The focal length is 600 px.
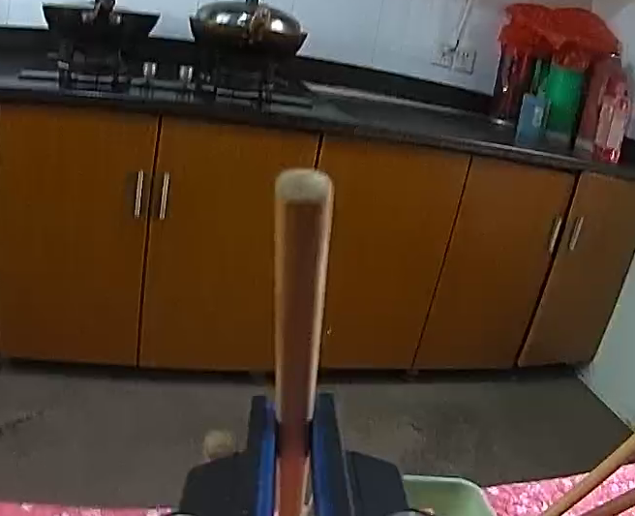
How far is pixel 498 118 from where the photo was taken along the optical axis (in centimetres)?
198.6

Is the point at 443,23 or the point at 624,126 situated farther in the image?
the point at 443,23

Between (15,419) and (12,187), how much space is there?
1.823 ft

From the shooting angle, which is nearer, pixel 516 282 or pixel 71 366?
pixel 71 366

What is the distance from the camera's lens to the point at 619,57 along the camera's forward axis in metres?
1.819

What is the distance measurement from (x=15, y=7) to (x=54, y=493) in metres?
1.382

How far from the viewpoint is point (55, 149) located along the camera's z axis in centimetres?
121.5

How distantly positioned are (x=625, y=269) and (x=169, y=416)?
152.1cm

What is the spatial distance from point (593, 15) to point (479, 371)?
135.8 centimetres

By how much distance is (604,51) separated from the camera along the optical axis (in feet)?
5.942

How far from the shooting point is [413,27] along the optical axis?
1.900 m

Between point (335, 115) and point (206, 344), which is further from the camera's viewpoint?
point (206, 344)

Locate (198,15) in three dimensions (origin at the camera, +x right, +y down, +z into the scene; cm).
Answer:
(-30.3, -63.3, 143.6)

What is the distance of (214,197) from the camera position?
4.481ft

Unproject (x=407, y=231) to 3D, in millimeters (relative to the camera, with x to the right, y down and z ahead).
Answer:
(234, -69, 1544)

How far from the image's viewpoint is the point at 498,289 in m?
1.709

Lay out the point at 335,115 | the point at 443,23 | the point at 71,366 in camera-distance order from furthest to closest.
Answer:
the point at 443,23 > the point at 71,366 > the point at 335,115

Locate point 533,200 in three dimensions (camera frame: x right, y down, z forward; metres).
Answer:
(0.615, -0.163, 1.610)

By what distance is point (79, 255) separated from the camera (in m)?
1.331

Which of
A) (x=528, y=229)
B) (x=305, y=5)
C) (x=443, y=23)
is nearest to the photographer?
(x=528, y=229)

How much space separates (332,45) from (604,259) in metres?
1.126

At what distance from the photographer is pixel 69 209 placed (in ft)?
4.196

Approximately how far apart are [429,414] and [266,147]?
885 millimetres
